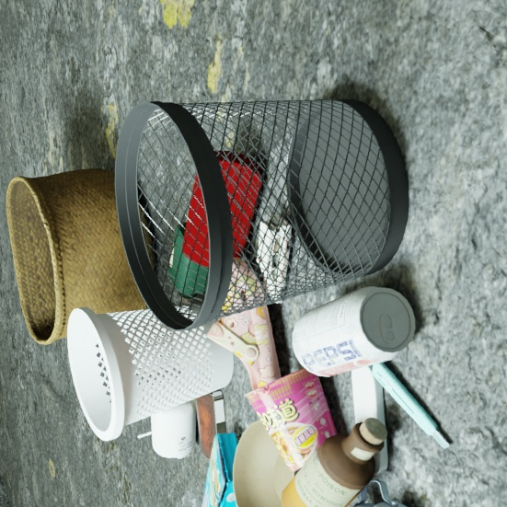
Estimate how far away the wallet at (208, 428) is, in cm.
135.0
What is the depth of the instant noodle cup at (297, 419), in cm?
102.9
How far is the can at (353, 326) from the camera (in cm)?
89.3
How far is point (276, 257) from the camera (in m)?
1.03
